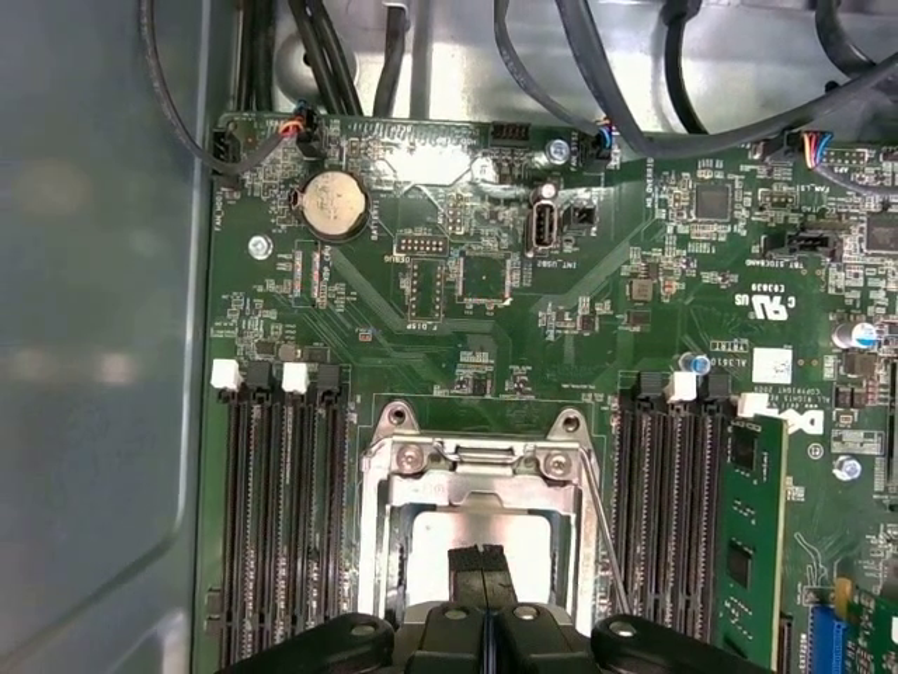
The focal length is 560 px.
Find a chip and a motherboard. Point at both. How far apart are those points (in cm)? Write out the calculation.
Chip: at (712, 197), depth ≈ 18.1 cm
Motherboard: at (522, 337), depth ≈ 18.0 cm
Difference across the image ≈ 7.7 cm
Depth difference = 18.1 - 18.0 = 0.1 cm
Straight-line distance = √(difference across the image² + depth difference²) = √(7.7² + 0.1²) = 7.7 cm
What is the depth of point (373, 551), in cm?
17.6
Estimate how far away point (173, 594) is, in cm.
16.7
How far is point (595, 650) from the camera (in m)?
0.104
